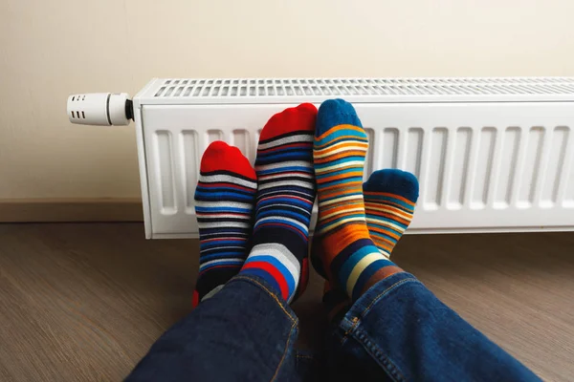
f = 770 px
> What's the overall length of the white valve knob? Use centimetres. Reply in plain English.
I'd guess 9.3cm.
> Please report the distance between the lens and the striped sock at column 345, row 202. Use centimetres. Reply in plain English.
116.6cm from the camera.
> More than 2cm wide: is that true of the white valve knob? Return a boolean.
True
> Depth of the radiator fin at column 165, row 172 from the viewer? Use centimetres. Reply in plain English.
Its depth is about 116.0cm.
